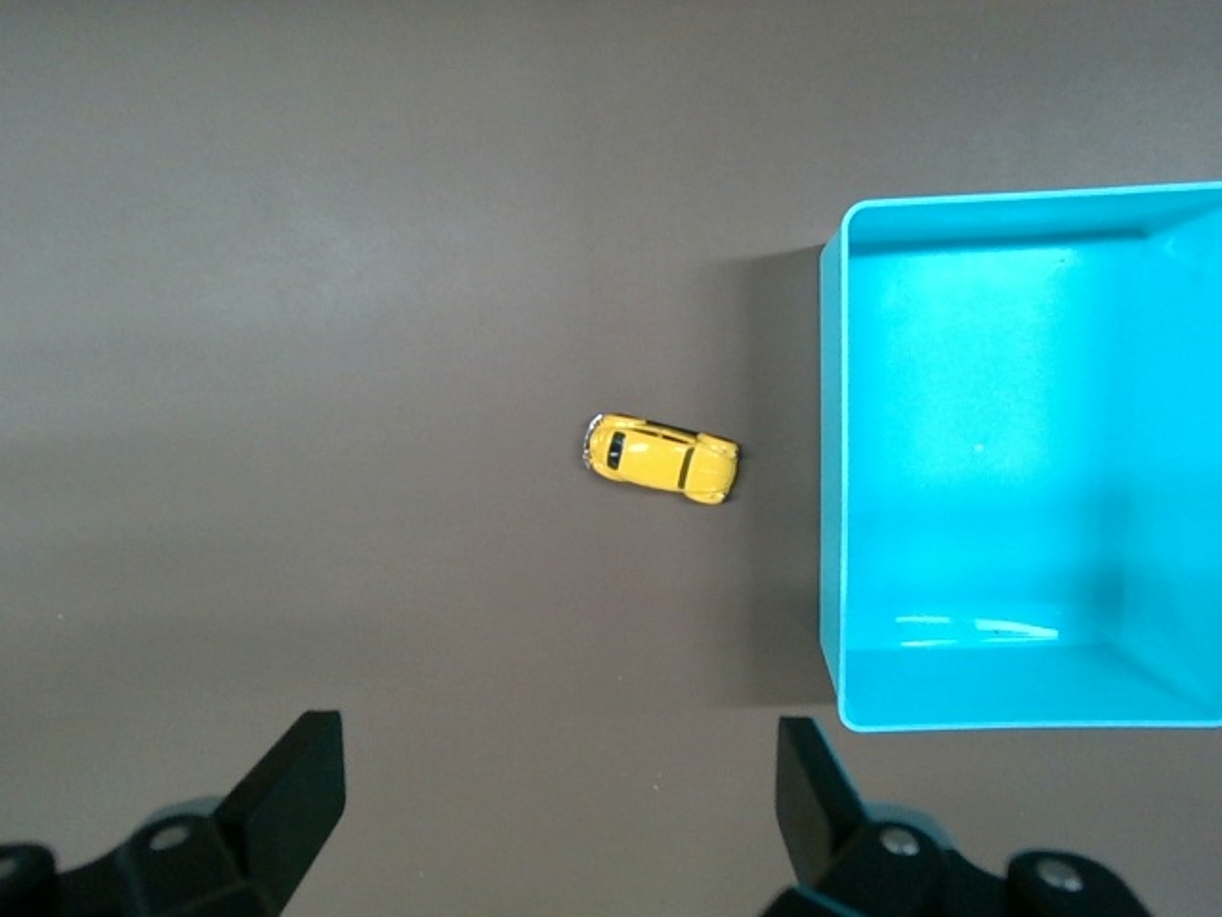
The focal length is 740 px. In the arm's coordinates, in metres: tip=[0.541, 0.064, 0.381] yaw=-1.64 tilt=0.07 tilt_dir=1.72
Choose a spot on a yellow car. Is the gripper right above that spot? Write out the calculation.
Yellow car: at (634, 449)
Spot straight below the gripper: (630, 480)
Error right in the picture ≈ 0.002 m
Error up in the picture ≈ 0.022 m
Picture right, in the arm's axes = (cos(yaw), sin(yaw)) = (cos(-1.64), sin(-1.64)) = (-0.069, -0.998)
Picture up, in the arm's axes = (-sin(yaw), cos(yaw)) = (0.998, -0.069)
Move = error right × picture right + error up × picture up = 0.002 × (-0.069, -0.998) + 0.022 × (0.998, -0.069) = (0.022, -0.004) m
Goal = tip + move = (0.541, 0.064) + (0.022, -0.004) = (0.563, 0.060) m
Length of the move = √(0.022² + (-0.004)²) = 0.022 m
Lined up (within 0.02 m)? 0.022 ≥ 0.02, so no
